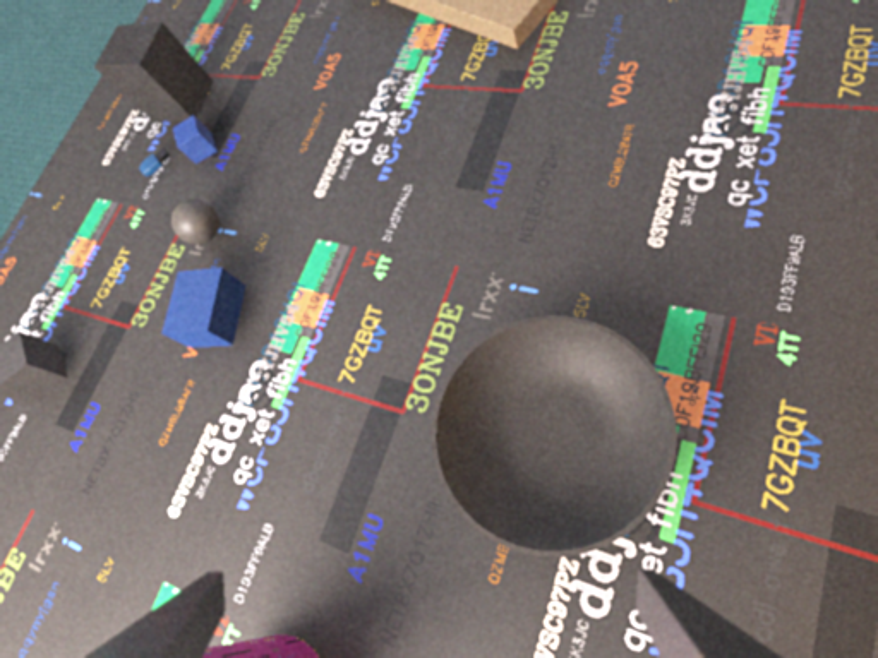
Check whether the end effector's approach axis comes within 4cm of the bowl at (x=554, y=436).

no

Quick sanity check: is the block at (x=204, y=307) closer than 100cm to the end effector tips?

yes

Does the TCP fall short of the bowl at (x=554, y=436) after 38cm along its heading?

no

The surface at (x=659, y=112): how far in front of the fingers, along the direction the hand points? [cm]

34.4cm

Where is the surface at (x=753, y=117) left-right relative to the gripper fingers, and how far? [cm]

22.9cm right

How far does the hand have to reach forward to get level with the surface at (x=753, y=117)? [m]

0.316m

